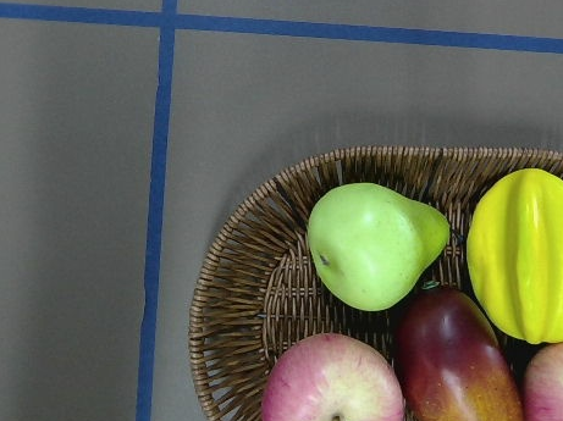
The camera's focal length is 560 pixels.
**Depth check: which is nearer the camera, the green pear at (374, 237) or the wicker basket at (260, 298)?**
the green pear

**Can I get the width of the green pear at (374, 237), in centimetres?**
I'd say 7.4 cm.

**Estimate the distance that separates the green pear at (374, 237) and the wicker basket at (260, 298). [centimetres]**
I get 10.2 cm.

